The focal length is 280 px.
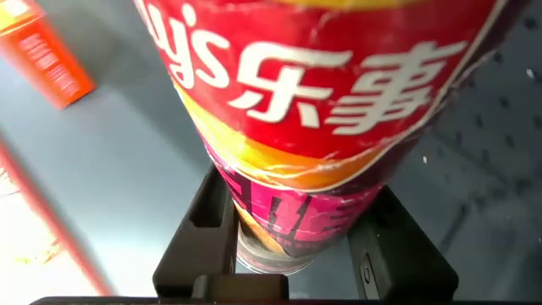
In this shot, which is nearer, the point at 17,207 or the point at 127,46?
the point at 17,207

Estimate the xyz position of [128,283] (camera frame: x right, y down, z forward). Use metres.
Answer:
(-0.127, 0.119, 0.253)

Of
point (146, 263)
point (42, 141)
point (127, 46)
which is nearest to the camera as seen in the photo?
point (146, 263)

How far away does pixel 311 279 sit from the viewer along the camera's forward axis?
0.266 m

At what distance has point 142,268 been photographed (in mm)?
260

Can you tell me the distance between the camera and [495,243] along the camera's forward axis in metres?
0.298

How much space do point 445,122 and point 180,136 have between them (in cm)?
28.0

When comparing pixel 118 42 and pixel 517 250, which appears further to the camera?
pixel 118 42

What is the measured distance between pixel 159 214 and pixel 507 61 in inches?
12.61

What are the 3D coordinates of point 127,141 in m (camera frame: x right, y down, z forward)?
(-0.165, -0.013, 0.328)

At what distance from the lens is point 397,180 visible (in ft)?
1.061

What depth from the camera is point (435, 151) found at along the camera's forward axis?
287 millimetres

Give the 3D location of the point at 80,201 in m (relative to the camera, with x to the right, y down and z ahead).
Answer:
(-0.194, 0.051, 0.290)

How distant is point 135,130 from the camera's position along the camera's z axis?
1.104 ft

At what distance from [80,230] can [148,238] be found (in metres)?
0.068

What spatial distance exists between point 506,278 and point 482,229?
49mm

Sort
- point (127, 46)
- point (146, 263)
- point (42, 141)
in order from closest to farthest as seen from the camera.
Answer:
1. point (146, 263)
2. point (42, 141)
3. point (127, 46)

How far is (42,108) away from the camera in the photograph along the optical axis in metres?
0.346

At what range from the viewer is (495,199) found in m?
0.276

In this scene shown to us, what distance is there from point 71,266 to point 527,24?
0.400 m

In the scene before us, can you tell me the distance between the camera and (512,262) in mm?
289
